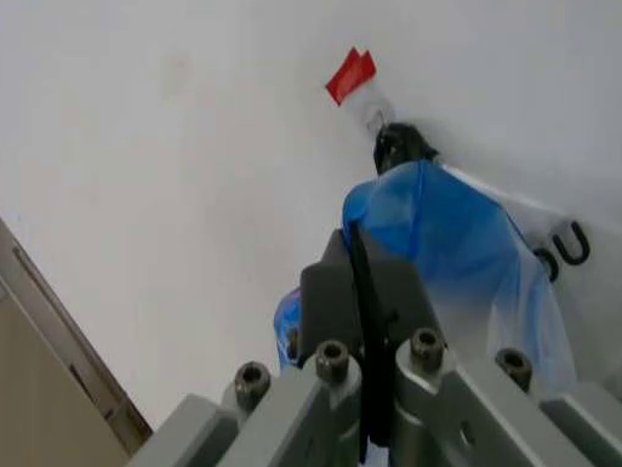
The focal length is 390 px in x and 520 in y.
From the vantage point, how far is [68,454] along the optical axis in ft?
5.922

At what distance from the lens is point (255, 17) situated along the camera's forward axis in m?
0.476

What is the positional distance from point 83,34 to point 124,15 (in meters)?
0.091

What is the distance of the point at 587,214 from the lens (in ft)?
1.176

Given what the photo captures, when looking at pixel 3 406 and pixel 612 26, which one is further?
pixel 3 406

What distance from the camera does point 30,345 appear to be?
1855mm

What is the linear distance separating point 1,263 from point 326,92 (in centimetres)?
368.9

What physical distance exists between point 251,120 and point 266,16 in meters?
0.100

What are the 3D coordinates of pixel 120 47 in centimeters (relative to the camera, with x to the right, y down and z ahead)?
(-27.7, -20.3, 57.3)

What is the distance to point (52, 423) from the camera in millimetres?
1805

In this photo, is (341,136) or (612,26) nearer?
(612,26)

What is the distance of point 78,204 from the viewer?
722 millimetres

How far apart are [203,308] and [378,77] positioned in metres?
0.420

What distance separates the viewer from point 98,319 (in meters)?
0.820

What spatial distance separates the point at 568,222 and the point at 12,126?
886 mm

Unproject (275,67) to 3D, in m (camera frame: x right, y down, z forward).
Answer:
(-0.043, -0.152, 0.484)

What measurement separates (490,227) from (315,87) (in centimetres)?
35.0

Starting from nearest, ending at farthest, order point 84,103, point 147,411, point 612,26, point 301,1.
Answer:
point 612,26
point 301,1
point 84,103
point 147,411

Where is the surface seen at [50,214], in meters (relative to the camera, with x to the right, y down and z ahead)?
(-0.512, -0.029, 0.767)

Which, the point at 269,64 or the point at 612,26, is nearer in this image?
the point at 612,26

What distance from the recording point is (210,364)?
0.715 meters

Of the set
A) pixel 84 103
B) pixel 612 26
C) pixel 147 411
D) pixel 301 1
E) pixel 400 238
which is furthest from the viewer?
pixel 147 411

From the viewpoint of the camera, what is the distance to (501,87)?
389 mm
